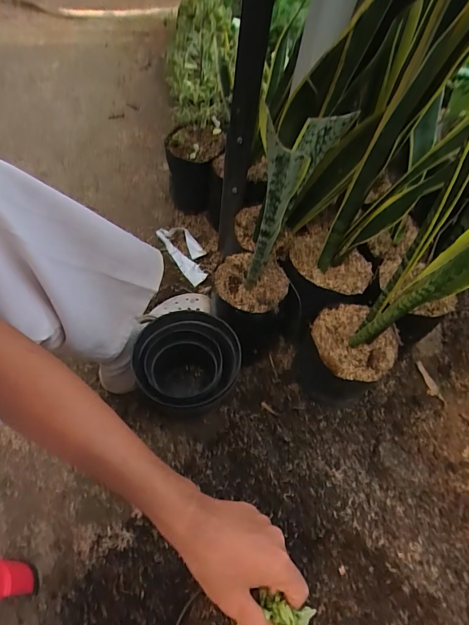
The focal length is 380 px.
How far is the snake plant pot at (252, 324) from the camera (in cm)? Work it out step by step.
Endpoints: (226, 258), (274, 346)
Actual size ~ 20.2 cm
Size in the image = sqrt((274 - 226)**2 + (346 - 258)**2) = 100 px
Depth = focal length * actual size / size in the image = 380 * 20.2 / 100 = 76.8 cm
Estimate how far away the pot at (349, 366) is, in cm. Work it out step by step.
Endpoints: (368, 308), (304, 392)
Actual size ~ 19.6 cm
Size in the image = sqrt((368 - 304)**2 + (392 - 308)**2) = 106 px
Depth = focal length * actual size / size in the image = 380 * 19.6 / 106 = 70.3 cm
